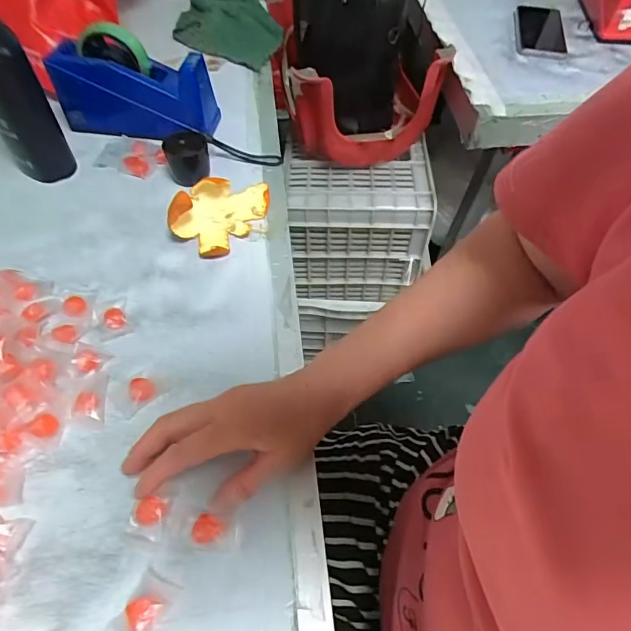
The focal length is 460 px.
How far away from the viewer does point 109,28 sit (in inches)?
22.37

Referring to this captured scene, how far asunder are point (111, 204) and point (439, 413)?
0.848 meters

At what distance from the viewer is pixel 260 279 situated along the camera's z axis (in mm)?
506

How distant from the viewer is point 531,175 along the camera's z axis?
0.271 metres

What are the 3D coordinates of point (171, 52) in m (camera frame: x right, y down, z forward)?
(-0.298, -0.543, 0.960)

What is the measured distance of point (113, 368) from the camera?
43.6 cm

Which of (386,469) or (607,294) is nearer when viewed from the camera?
(607,294)

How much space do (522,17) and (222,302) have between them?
32.34 inches

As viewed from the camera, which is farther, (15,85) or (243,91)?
(243,91)

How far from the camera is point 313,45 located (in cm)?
72.3

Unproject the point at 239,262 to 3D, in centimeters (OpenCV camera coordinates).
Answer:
(-8.5, -5.9, 51.8)

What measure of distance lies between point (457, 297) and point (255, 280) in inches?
8.89

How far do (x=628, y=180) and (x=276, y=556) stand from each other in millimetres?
325

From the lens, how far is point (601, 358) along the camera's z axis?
6.93 inches

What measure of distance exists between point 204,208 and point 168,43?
628 millimetres

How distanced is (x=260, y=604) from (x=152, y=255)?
1.200ft

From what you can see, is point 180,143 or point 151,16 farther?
point 151,16

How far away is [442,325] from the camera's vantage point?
372 mm

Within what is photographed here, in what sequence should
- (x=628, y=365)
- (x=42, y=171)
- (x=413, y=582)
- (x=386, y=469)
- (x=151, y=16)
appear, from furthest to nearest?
(x=151, y=16) → (x=42, y=171) → (x=386, y=469) → (x=413, y=582) → (x=628, y=365)

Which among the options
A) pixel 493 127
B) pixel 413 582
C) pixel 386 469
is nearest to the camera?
pixel 413 582

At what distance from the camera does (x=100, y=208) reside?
0.563m

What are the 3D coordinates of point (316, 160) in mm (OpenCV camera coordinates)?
(2, -290, 870)

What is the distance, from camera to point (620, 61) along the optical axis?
0.733m
